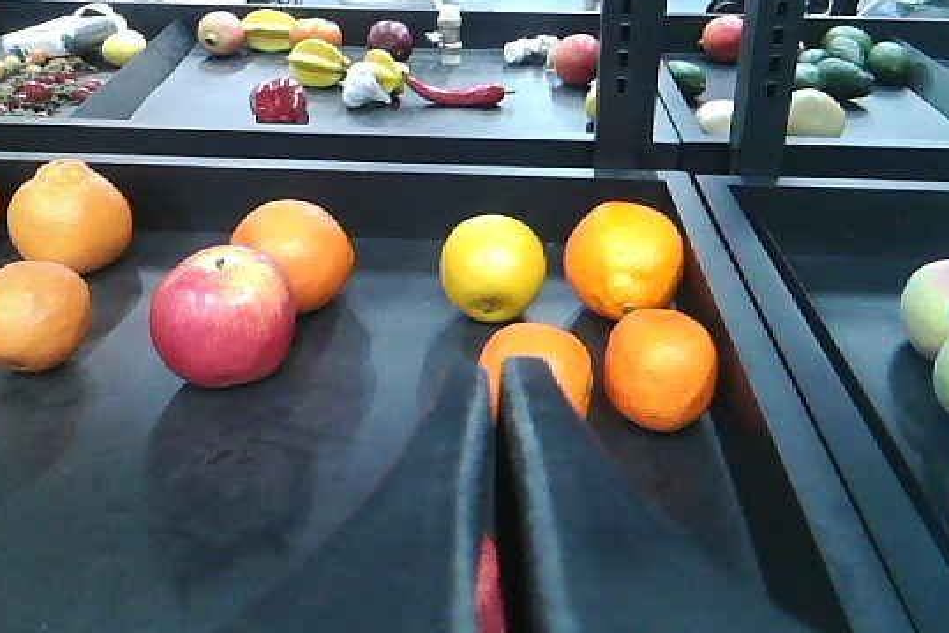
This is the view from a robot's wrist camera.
- The red fruit located at (575, 53) remains still. In the picture, must the red apple travel down or up to get to it?
= up
- right or left: where does the red apple have to go to get to the red fruit located at (575, 53)?
= right
- hey, quick one: if someone slid the red fruit located at (575, 53) over to the red apple, would it be getting closer to the camera or farther from it?
= closer
- Given a maximum jaw aperture of 5 centimeters, is the red apple narrow enough to be grasped between the jaws? Return a boolean.
= false
